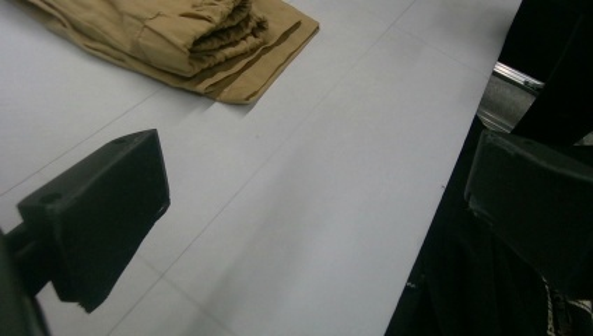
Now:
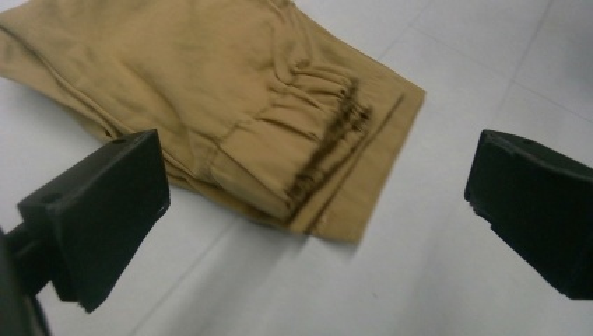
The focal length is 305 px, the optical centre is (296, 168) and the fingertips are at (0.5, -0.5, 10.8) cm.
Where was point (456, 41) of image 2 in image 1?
out of view
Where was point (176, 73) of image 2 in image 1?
out of view
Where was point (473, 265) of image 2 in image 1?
[335, 126]
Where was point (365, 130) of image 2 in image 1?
[264, 39]
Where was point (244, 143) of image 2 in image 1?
[162, 21]
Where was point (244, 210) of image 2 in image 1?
[165, 79]
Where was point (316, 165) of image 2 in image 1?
[220, 50]
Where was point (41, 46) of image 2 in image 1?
out of view
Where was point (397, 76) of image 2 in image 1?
[297, 11]
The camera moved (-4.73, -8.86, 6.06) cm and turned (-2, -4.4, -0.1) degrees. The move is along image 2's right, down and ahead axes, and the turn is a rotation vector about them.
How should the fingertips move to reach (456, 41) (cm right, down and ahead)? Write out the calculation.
Match in image 1: out of view, so can't triangulate
Depth ≈ 25.1 cm
Right of the camera ≈ 13.3 cm
Down from the camera ≈ -10.6 cm
From the fingertips = (right, down, depth) − fingertips = (13.3, -10.6, 25.1) − (0.5, -0.5, 10.8) = (12.8, -10.1, 14.3) cm
Between the fingers? no
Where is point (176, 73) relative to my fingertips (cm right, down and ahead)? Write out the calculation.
Match in image 1: out of view, so can't triangulate
Depth ≈ 15.5 cm
Right of the camera = (x − centre x) × depth ÷ focal length = (176 − 296) × 15.5 ÷ 305 = -6.1 cm
Down from the camera = (y − centre y) × depth ÷ focal length = (73 − 168) × 15.5 ÷ 305 = -4.8 cm
From the fingertips = (right, down, depth) − fingertips = (-6.1, -4.8, 15.5) − (0.5, -0.5, 10.8) = (-6.6, -4.3, 4.7) cm
Between the fingers? no
